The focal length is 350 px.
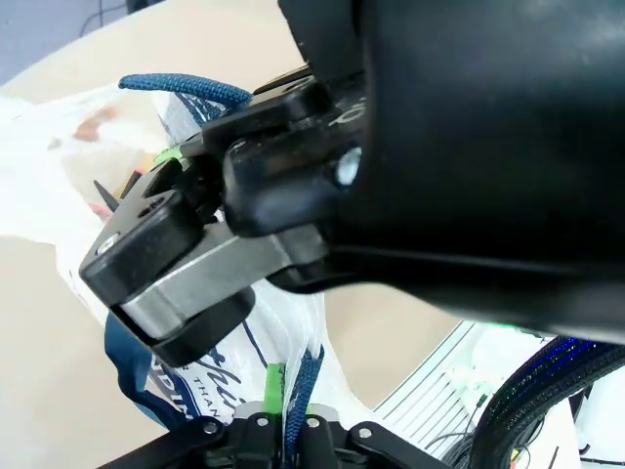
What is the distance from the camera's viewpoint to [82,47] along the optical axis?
29.5 centimetres

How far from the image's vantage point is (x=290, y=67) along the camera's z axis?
1.248ft

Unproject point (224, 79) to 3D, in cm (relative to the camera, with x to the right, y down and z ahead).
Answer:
(-9.7, -17.7, 35.6)

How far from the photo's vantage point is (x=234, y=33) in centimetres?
35.9

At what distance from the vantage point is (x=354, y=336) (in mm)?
417

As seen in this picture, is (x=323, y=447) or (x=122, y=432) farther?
(x=122, y=432)

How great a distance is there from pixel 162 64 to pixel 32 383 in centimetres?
39.1

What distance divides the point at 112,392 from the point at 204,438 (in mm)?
328

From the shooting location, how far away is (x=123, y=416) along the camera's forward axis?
32.6 cm

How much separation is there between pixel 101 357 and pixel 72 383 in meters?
0.053

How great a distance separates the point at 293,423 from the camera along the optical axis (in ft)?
0.310

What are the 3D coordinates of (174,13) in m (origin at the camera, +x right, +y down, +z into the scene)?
(-0.161, -0.265, 0.333)

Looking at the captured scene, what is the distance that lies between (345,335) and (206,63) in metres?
0.355

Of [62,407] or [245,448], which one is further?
[62,407]

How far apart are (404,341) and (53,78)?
21.30 inches

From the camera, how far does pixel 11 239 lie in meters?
0.278

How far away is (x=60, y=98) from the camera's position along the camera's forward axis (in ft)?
0.973

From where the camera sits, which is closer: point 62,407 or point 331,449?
point 331,449

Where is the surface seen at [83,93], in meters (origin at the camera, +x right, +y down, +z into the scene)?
(-0.240, -0.153, 0.294)

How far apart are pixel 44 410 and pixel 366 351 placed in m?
0.407

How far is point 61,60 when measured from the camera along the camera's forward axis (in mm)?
289
